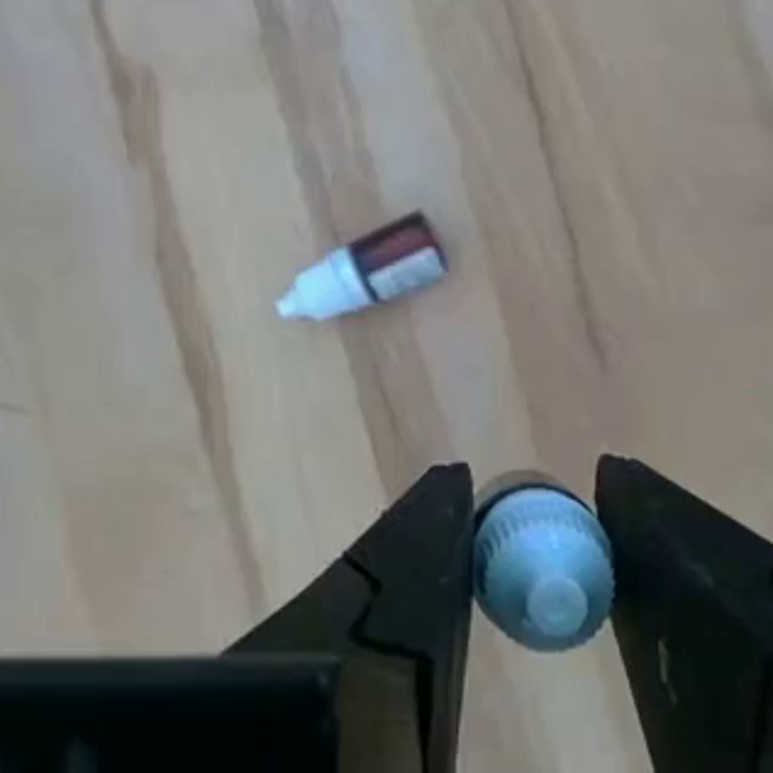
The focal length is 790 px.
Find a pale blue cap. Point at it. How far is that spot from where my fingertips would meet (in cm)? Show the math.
Where the fingertips would meet: at (528, 480), depth ≈ 11.0 cm
Pale blue cap: at (540, 571), depth ≈ 8.3 cm
Forward = object depth − fingertip depth = 8.3 − 11.0 = -2.7 cm
Right of the fingertips ≈ -0.1 cm
Down from the fingertips ≈ 0.5 cm
Total distance = √(forward² + right² + down²) = √((-2.7)² + (-0.1)² + 0.5²) = 2.7 cm
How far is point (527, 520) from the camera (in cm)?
8.8
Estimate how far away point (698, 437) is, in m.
0.223
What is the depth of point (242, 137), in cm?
23.1
